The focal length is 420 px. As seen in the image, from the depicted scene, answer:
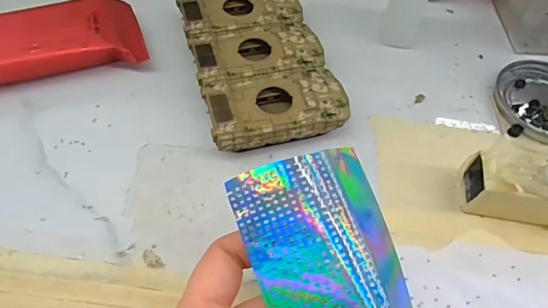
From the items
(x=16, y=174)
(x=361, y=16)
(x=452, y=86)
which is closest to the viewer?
(x=16, y=174)

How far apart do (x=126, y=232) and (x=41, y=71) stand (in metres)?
0.138

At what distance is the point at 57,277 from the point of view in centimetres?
23.3

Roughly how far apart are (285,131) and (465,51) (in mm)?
193

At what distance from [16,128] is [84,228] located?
97 millimetres

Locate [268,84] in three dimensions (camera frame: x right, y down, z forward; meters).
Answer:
(-0.004, -0.049, 0.294)

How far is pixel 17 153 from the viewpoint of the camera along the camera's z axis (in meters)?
0.279

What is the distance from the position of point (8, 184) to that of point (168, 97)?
0.119 m

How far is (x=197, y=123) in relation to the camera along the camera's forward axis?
30.1 centimetres

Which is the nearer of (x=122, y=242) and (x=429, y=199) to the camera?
(x=122, y=242)

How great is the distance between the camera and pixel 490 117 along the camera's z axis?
31.9 centimetres

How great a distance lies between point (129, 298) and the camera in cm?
22.7

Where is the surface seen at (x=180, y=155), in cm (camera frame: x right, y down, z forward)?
(-6.4, 0.1, 28.6)

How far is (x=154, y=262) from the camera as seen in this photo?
0.244m

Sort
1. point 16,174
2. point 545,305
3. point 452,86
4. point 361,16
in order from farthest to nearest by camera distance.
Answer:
1. point 361,16
2. point 452,86
3. point 16,174
4. point 545,305

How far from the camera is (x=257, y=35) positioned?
32.0cm

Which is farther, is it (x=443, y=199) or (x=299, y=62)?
(x=299, y=62)

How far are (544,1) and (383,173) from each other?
19.7 centimetres

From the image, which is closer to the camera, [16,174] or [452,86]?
[16,174]

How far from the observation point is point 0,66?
11.31 inches

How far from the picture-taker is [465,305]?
0.240 m

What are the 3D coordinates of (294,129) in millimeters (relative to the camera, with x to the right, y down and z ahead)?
(13, -16, 276)

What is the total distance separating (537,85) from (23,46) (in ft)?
1.294
